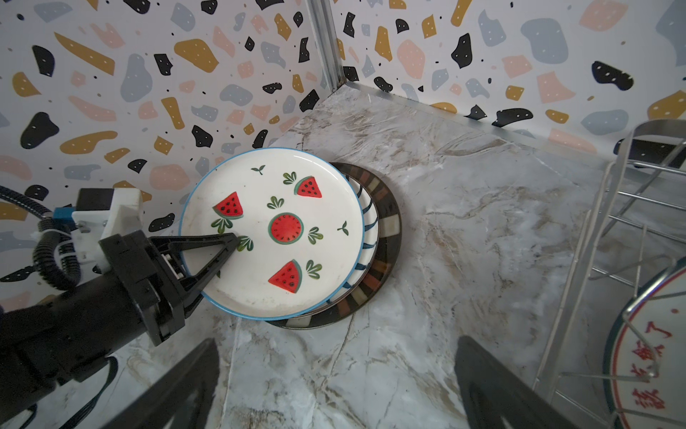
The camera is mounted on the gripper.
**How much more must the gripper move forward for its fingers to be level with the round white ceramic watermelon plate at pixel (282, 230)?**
About 194 mm along the axis.

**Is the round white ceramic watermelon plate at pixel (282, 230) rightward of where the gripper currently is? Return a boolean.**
False

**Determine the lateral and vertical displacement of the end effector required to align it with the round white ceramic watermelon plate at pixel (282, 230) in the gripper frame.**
Move the gripper 71 mm to the left and 62 mm down.

